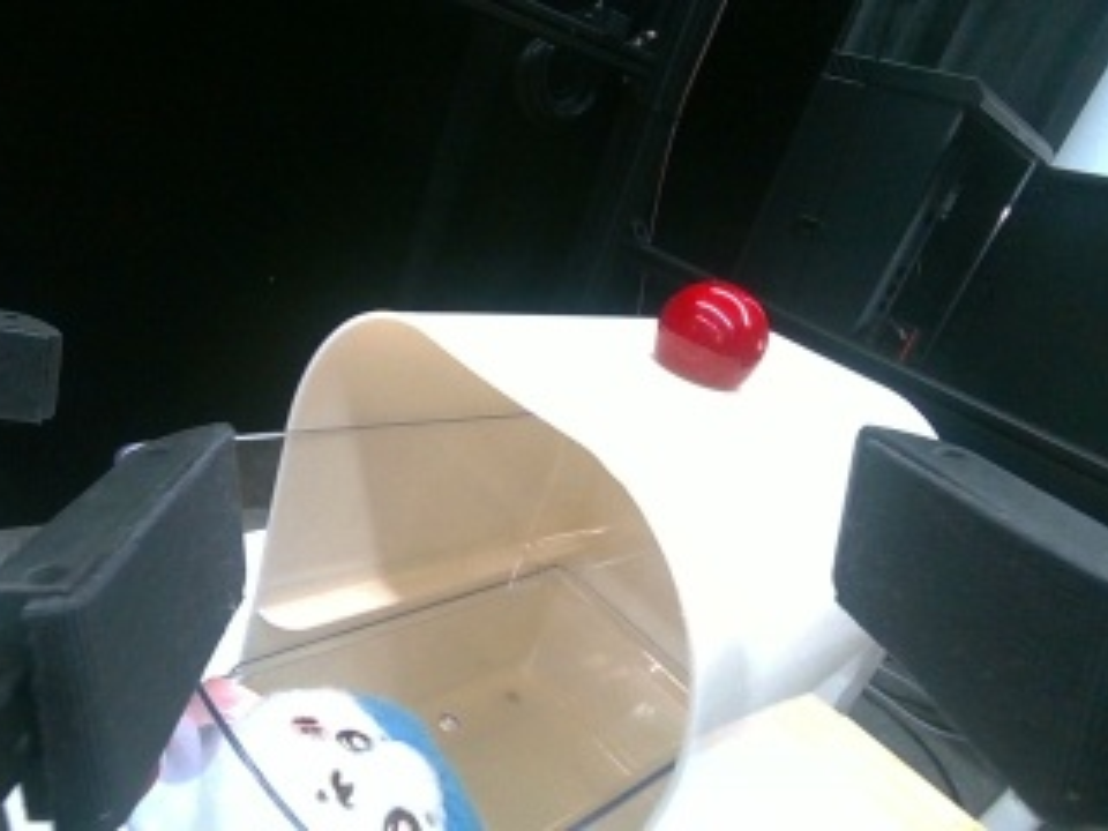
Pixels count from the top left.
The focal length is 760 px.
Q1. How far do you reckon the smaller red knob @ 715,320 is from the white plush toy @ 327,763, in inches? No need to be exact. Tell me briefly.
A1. Looks like 5 inches.

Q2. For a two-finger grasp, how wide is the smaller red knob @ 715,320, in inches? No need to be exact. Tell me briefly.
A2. The smaller red knob @ 715,320: about 1 inch.

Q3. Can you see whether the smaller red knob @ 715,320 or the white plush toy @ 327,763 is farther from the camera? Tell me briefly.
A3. I'd go with the smaller red knob.

